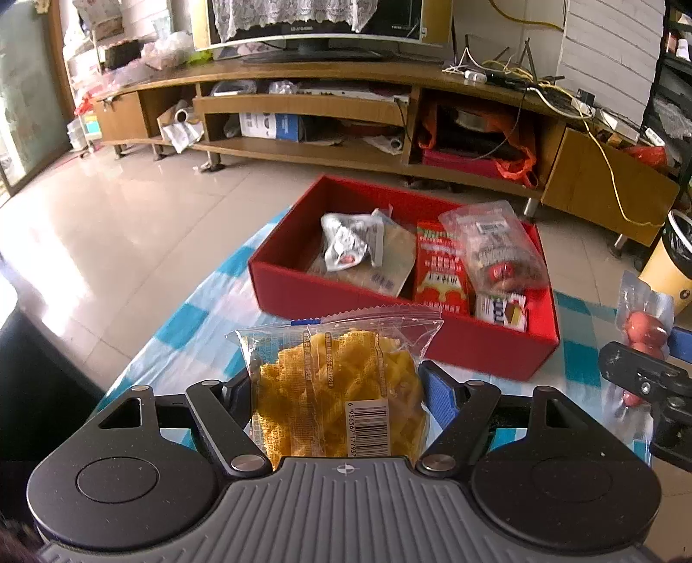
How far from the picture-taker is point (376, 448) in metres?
0.113

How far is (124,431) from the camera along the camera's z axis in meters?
0.061

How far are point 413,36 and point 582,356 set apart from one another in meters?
0.927

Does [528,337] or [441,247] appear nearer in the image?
[528,337]

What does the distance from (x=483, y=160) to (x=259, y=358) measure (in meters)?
0.877

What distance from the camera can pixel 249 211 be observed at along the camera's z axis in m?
0.912

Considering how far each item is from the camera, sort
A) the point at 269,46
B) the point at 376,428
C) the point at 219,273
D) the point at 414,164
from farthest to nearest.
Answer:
1. the point at 269,46
2. the point at 414,164
3. the point at 219,273
4. the point at 376,428

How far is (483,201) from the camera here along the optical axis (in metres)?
0.958

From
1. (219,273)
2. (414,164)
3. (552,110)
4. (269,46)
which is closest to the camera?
(219,273)

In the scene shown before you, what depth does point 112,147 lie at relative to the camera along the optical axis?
143.7 cm

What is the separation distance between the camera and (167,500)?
0.144ft

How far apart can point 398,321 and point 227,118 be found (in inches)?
45.25

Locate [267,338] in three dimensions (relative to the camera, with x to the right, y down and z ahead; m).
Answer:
(-0.034, 0.020, 0.136)

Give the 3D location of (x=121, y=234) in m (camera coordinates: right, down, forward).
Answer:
(-0.742, -0.192, 0.873)

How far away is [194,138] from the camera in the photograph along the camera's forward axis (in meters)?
0.993

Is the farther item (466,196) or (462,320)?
(466,196)

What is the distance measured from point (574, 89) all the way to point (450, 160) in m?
0.598

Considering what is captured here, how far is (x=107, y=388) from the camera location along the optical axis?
1.745 ft

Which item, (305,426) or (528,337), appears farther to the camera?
(528,337)

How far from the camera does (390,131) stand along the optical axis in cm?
94.9

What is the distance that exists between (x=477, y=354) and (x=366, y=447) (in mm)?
189

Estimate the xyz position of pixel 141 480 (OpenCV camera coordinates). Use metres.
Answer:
(-0.041, 0.037, 0.047)

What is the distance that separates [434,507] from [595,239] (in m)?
1.214
